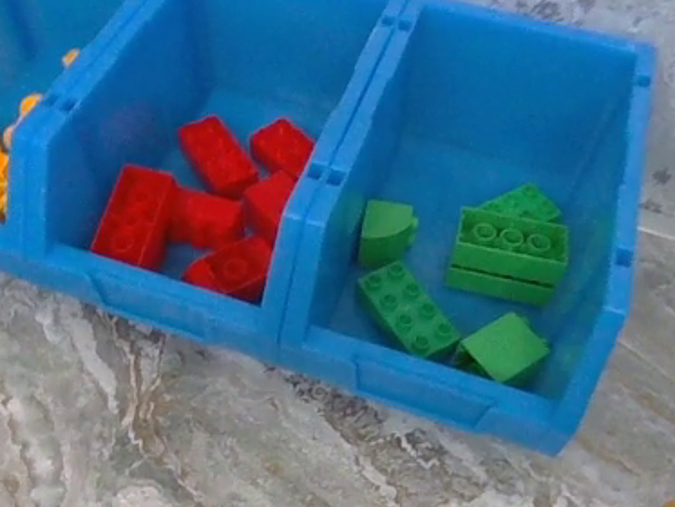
(1) Which object is smaller, the blue bin at pixel (435, 104) or the green lego at pixel (395, 297), in terms of real physical size?
Solution: the green lego
(2) Could you work out how the green brick at pixel (520, 248) must move to reach the green lego at pixel (395, 297), in terms of the camera's left/right, up/down and forward/back?
Solution: left by 8 cm; down by 3 cm; back by 1 cm
(3) Moving the blue bin at pixel (435, 104) toward the green lego at pixel (395, 297): up or down, as seen in the picture?
Solution: down
